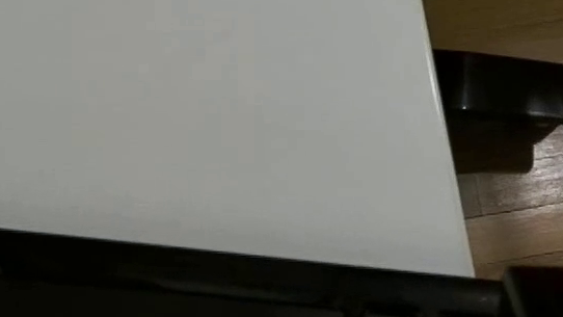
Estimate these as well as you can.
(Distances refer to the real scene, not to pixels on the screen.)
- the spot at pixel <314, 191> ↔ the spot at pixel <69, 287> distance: 8.4 cm.
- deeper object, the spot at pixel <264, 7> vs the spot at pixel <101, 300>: The spot at pixel <264, 7>.
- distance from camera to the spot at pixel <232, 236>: 26.2 cm.
